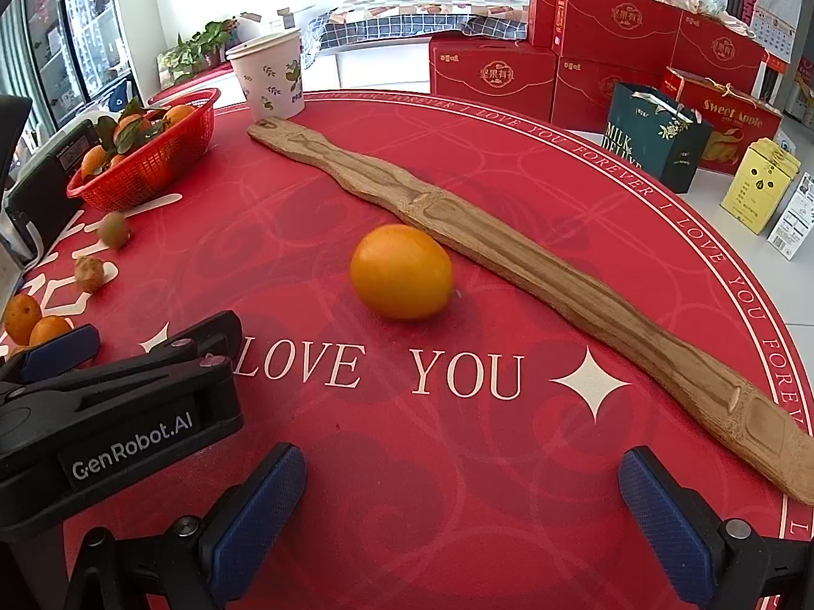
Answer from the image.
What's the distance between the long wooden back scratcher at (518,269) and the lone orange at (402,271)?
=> 5.2 cm
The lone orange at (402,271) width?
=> 3.6 cm
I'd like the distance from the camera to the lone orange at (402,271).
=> 12.1 cm
